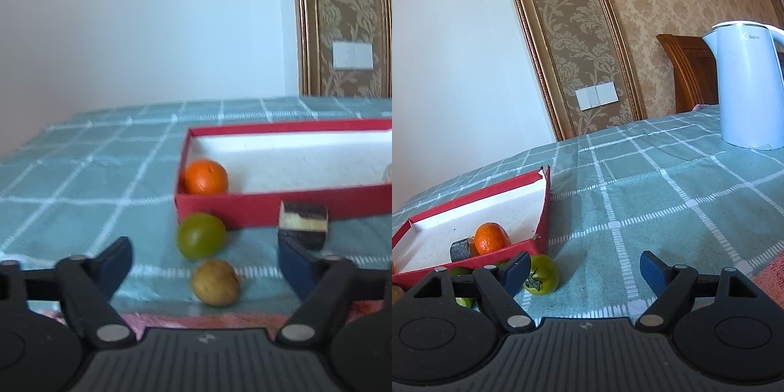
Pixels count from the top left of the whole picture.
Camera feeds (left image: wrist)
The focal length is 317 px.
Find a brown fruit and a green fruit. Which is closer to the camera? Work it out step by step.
Brown fruit: pixel (216, 282), depth ≈ 16.8 cm
Green fruit: pixel (200, 235), depth ≈ 20.7 cm
Comparison: 16.8 < 20.7
Closer: brown fruit
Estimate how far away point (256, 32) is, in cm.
92.4
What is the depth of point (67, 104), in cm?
87.9
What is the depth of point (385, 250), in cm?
20.5
